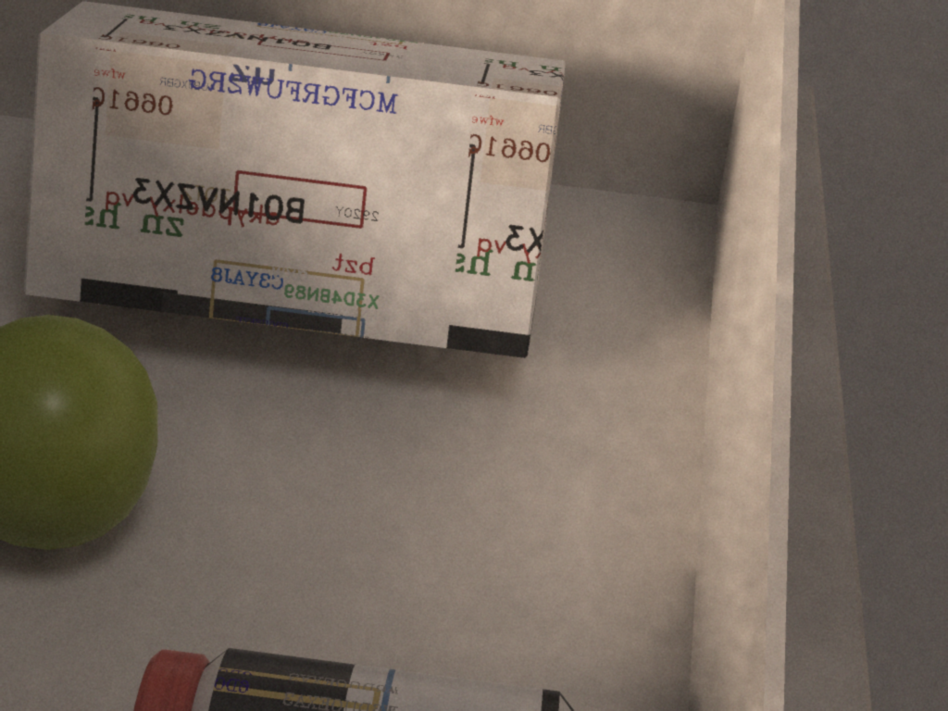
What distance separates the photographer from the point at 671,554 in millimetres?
773

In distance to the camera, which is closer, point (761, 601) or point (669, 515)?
point (761, 601)

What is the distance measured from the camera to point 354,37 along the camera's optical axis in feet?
2.69

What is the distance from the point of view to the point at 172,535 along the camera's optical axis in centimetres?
76.4

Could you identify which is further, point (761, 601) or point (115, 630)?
point (115, 630)

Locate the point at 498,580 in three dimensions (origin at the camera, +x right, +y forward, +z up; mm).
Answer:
(8, 760, -70)

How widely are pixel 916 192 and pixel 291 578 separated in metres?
1.19

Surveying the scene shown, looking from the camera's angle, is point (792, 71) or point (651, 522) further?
point (651, 522)

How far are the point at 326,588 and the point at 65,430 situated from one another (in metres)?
0.10

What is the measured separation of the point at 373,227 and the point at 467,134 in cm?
4.3

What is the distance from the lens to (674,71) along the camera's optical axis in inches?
33.73

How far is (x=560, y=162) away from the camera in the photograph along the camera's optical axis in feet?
2.92

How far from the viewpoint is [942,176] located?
6.162 ft

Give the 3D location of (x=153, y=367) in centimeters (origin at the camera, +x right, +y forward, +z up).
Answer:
(-10.8, 81.6, -0.4)

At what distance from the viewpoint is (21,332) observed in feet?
2.38

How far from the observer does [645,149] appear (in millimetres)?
882

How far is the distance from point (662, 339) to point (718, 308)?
3.2cm

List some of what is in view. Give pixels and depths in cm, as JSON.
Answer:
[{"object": "box", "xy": [291, 177], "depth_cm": 78.0}]
